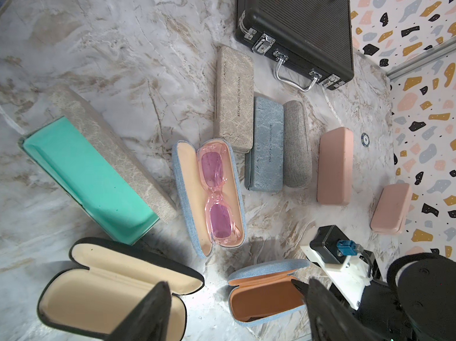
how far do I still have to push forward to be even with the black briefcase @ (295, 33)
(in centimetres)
38.7cm.
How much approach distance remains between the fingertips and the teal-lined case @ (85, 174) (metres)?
0.157m.
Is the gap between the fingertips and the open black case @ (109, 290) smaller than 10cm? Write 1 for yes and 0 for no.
0
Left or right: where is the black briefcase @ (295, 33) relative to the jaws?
Right.
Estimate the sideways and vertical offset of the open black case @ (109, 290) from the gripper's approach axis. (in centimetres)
16.3cm to the left / 13.9cm down.
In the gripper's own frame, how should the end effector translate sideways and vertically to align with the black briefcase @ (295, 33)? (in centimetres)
10.8cm to the right / 15.4cm up.
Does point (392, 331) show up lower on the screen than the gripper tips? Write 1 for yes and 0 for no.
1.
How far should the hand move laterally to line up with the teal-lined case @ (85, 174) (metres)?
0.191m to the left.
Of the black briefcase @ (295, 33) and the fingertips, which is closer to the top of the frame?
The black briefcase @ (295, 33).
